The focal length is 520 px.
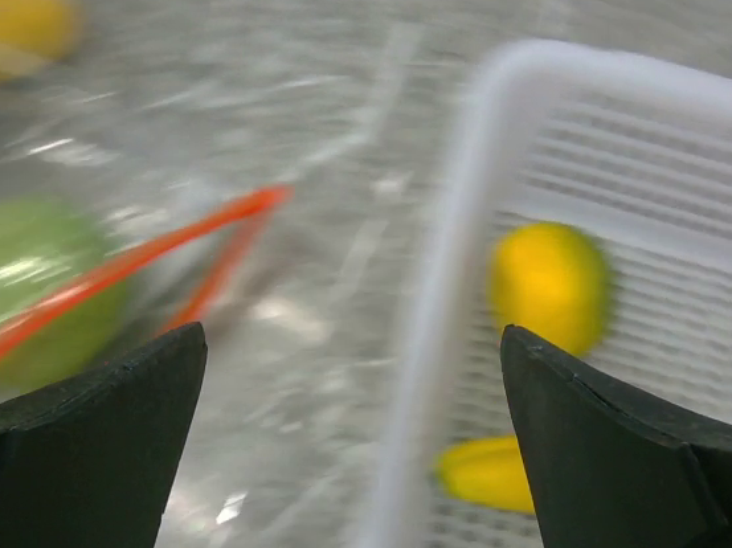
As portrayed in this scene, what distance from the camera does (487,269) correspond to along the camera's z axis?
0.323m

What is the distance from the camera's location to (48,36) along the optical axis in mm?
336

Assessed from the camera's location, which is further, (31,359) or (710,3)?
(710,3)

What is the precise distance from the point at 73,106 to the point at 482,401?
0.321 m

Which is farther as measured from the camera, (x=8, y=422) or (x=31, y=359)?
(x=31, y=359)

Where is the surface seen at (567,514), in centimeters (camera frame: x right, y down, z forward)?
(3.9, 4.7, 10.0)

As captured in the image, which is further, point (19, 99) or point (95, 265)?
point (19, 99)

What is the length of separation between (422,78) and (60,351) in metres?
0.276

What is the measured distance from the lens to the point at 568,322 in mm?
269

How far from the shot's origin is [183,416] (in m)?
0.135

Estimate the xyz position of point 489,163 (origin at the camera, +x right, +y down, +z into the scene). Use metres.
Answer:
(0.056, -0.050, 0.237)

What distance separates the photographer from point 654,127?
256 mm

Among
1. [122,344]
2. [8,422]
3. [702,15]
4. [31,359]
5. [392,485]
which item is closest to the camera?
[8,422]

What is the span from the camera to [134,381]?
10.7 cm

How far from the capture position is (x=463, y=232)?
0.736 ft

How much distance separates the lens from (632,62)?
0.796 feet

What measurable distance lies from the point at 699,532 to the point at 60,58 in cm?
41.6

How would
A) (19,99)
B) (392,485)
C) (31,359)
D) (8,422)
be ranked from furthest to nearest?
1. (19,99)
2. (31,359)
3. (392,485)
4. (8,422)

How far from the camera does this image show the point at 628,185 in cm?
29.3

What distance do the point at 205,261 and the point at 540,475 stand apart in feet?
0.827

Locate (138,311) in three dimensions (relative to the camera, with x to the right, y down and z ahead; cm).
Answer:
(-13.6, 2.3, 31.1)

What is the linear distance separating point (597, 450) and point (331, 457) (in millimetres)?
231

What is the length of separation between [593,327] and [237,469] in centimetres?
21.0
